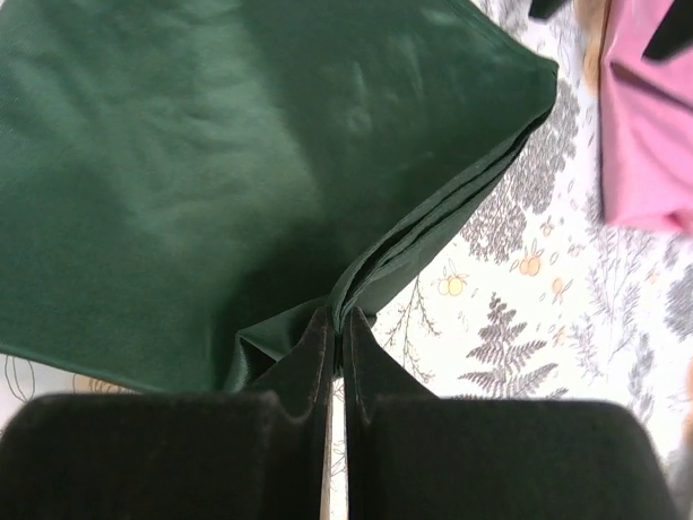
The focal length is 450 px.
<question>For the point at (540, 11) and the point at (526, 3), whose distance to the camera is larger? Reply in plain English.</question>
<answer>The point at (526, 3).</answer>
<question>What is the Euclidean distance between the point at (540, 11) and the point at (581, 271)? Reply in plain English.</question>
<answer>Around 6.2 inches, point to point.</answer>
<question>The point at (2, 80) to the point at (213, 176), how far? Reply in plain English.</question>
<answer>About 3.1 inches apart.</answer>
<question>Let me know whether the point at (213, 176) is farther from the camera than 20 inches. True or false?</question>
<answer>False.</answer>
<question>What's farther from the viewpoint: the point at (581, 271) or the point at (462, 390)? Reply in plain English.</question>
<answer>It would be the point at (581, 271).</answer>
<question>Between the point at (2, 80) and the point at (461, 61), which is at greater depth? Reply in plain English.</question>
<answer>The point at (461, 61), by depth.</answer>
